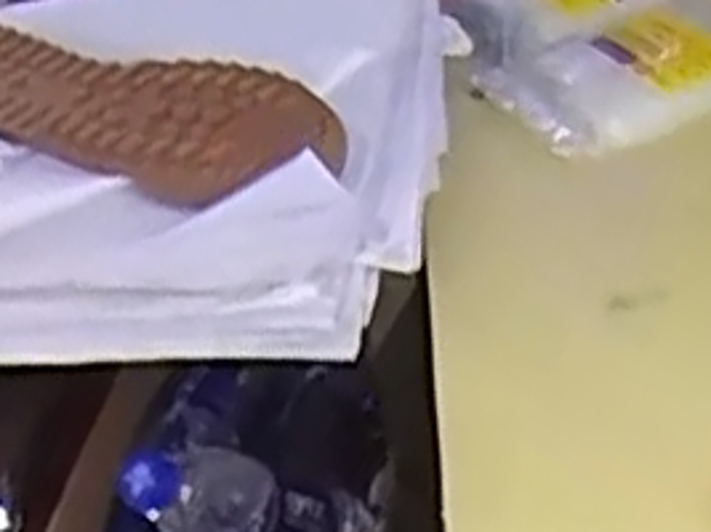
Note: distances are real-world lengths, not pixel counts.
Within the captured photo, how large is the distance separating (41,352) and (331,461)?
33.8 centimetres

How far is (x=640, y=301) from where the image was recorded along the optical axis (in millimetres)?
738

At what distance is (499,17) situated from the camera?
93.0 centimetres

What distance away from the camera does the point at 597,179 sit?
0.801m

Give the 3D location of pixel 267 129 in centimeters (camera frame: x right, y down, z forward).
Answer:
(-4.5, -7.1, 79.8)

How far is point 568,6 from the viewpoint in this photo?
3.108ft

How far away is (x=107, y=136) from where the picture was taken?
2.669 ft

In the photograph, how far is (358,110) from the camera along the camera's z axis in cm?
81.9

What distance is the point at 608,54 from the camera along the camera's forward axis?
88.3cm

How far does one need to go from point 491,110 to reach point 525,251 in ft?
0.413

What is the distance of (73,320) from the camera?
76.1 cm

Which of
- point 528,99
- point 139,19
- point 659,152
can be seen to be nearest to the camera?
point 659,152

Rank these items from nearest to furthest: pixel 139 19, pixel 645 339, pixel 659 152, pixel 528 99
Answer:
pixel 645 339 < pixel 659 152 < pixel 528 99 < pixel 139 19

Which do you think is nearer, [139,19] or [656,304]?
[656,304]

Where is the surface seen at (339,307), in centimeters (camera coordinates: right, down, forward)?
(-0.7, 1.9, 73.1)

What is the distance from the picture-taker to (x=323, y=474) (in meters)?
1.057

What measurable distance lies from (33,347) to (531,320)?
0.243 meters

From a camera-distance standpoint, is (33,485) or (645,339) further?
(33,485)

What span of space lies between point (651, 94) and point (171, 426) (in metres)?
0.413

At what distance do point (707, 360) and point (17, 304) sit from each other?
1.106ft

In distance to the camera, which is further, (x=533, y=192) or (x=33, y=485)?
(x=33, y=485)

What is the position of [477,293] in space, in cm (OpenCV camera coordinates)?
(6.1, 1.4, 76.6)

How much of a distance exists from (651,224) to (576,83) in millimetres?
140
